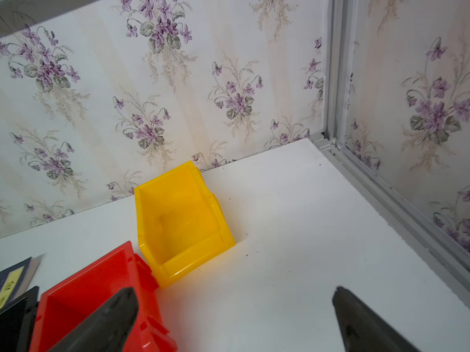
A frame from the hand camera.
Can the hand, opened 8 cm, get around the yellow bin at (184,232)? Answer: No.
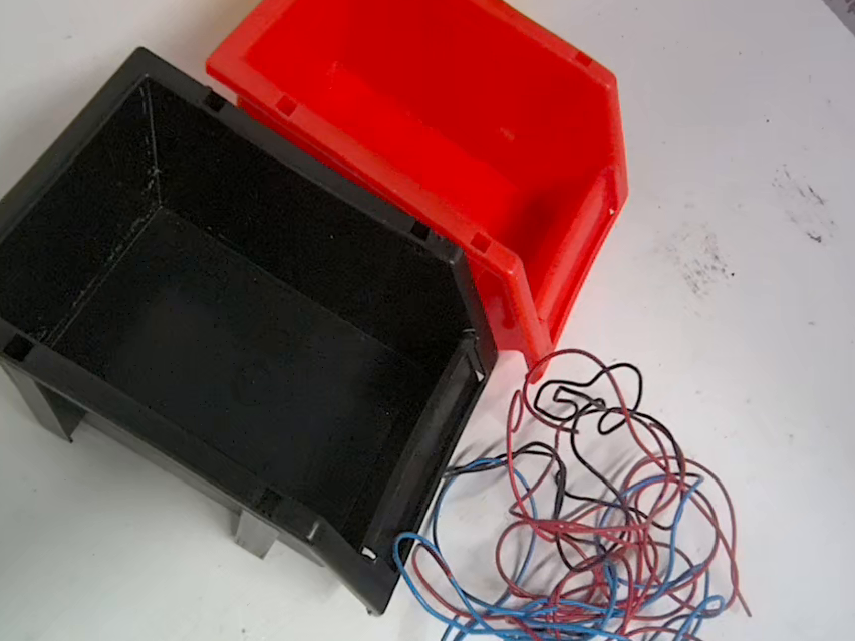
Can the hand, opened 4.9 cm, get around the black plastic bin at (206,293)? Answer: No.
